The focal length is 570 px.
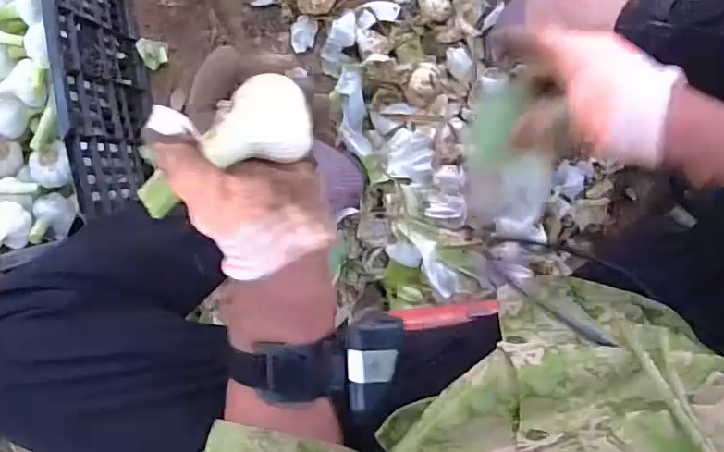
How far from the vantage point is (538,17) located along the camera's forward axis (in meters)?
0.56

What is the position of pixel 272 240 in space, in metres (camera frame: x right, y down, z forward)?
(-0.049, 0.008, 0.309)

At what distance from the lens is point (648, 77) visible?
0.978 ft

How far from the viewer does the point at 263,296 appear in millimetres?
318

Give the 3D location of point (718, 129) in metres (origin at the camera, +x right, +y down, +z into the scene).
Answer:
(0.209, -0.048, 0.280)

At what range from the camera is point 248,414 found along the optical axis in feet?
1.09

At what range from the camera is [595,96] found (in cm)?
30.9

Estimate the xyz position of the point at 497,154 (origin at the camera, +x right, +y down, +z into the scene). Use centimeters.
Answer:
(9.6, -4.9, 39.3)

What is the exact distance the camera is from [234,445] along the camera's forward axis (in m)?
0.32

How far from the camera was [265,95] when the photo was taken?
0.32 metres

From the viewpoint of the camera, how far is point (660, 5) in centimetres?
44.2

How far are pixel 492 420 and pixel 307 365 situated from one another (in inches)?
4.30

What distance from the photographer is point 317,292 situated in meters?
0.34
